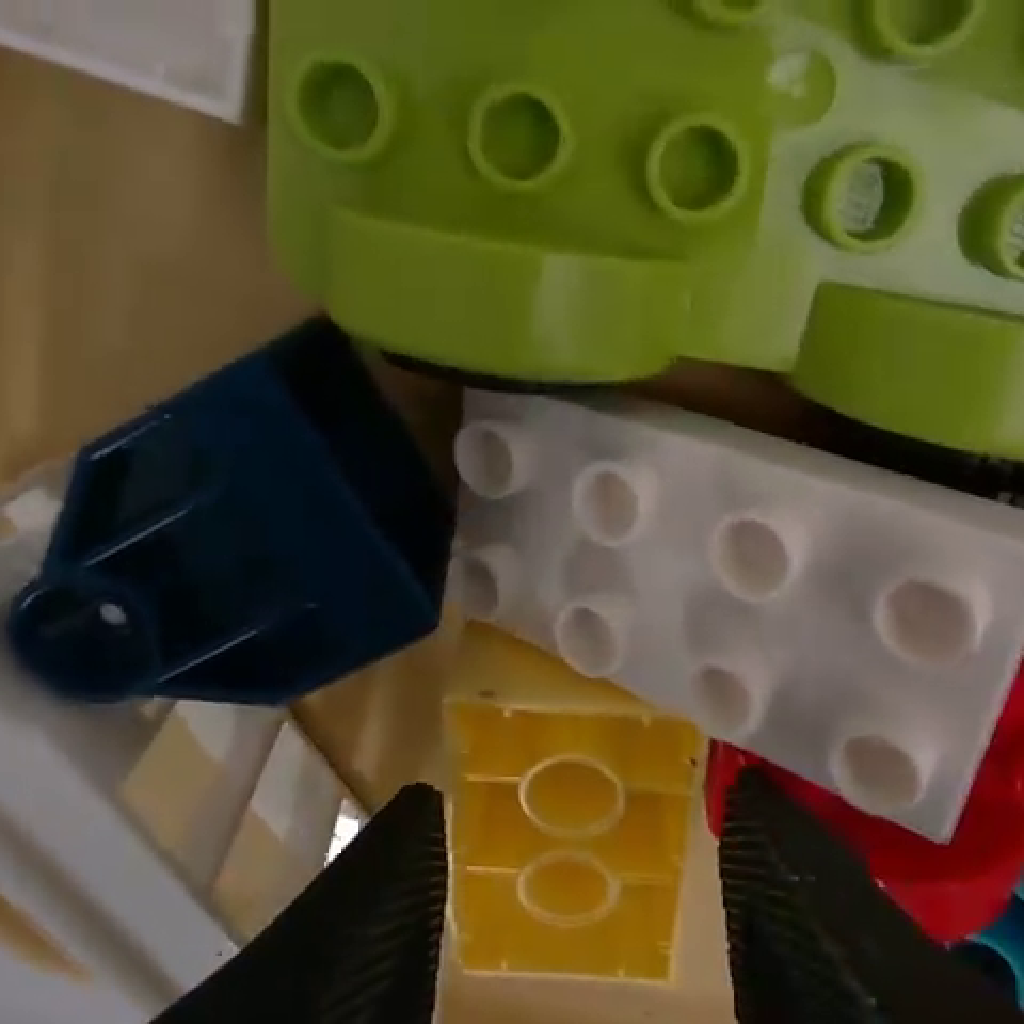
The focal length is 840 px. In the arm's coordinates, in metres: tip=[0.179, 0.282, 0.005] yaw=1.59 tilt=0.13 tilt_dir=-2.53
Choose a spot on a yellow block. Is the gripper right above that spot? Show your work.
Yellow block: at (570, 843)
Where the gripper would land: (588, 790)
Gap right in the image ≈ -0.002 m
Gap up in the image ≈ -0.009 m
Image right, in the arm's axes = (cos(yaw), sin(yaw)) = (cos(1.59), sin(1.59)) = (-0.019, 1.000)
Image up, in the arm's axes = (-sin(yaw), cos(yaw)) = (-1.000, -0.019)
Move = gap right · image right + gap up · image up = -0.002 · (-0.019, 1.000) + (-0.009) · (-1.000, -0.019) = (0.009, -0.002) m
New position = tip + move = (0.179, 0.282) + (0.009, -0.002) = (0.188, 0.280) m
Distance to move = √(0.009² + (-0.002)²) = 0.009 m
Lined up (within 0.02 m)? 0.009 < 0.02, so yes
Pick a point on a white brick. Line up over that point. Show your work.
White brick: at (734, 566)
Where the gripper would land: (588, 790)
Gap right in the image ≈ 0.015 m
Gap up in the image ≈ 0.033 m
Image right, in the arm's axes = (cos(yaw), sin(yaw)) = (cos(1.59), sin(1.59)) = (-0.019, 1.000)
Image up, in the arm's axes = (-sin(yaw), cos(yaw)) = (-1.000, -0.019)
Move = gap right · image right + gap up · image up = 0.015 · (-0.019, 1.000) + 0.033 · (-1.000, -0.019) = (-0.033, 0.014) m
New position = tip + move = (0.179, 0.282) + (-0.033, 0.014) = (0.146, 0.296) m
Distance to move = √((-0.033)² + 0.014²) = 0.036 m
Lined up before moving (within 0.02 m)? 0.036 ≥ 0.02, so no
